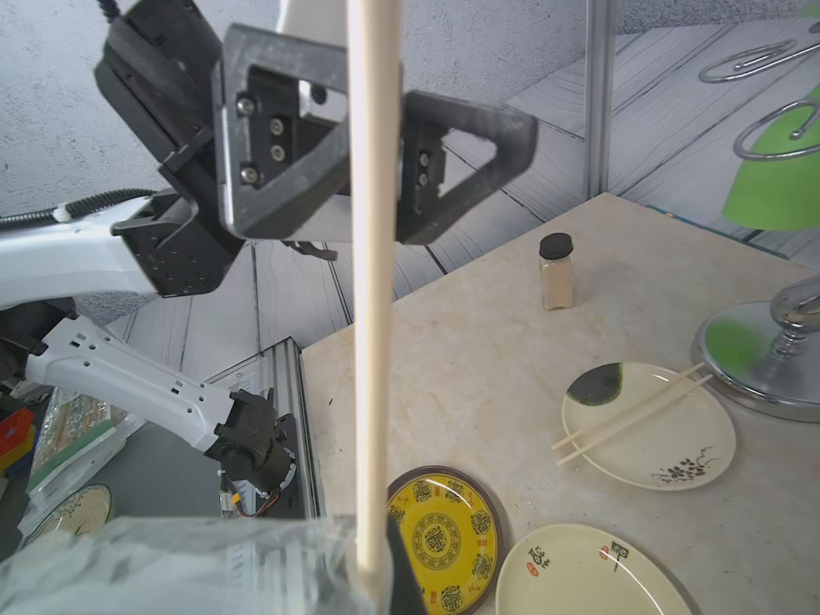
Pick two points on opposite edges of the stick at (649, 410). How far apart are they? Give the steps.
True size ≈ 19.8 cm
Edges: (556, 463), (712, 376)
Size in the image = √((712 - 556)² + (463 - 376)²) = 179 px
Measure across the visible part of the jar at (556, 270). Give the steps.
True size ≈ 10.7 cm
Edges: (556, 232), (556, 308)
Size in the image = 308 - 232 = 76 px
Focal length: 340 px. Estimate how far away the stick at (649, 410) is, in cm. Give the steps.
Distance from the camera = focal length × true size / size in the image = 340 × 19.8 / 179 = 37.6 cm
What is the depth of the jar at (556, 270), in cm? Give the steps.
Distance from the camera = focal length × true size / size in the image = 340 × 10.7 / 76 = 47.9 cm
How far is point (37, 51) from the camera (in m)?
0.428
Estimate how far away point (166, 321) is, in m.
0.665
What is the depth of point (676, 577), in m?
0.301
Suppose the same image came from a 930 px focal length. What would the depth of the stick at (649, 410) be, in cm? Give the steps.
Distance from the camera = focal length × true size / size in the image = 930 × 19.8 / 179 = 102.9 cm
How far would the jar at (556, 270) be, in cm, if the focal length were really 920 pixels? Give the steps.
Distance from the camera = focal length × true size / size in the image = 920 × 10.7 / 76 = 129.5 cm
